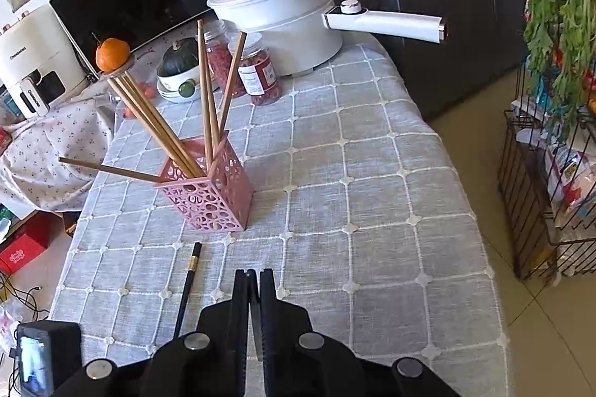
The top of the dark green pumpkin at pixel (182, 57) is 121 mm above the table.
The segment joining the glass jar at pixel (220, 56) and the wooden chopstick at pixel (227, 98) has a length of 253 mm.
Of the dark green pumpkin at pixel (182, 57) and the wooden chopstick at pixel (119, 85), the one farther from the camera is the dark green pumpkin.
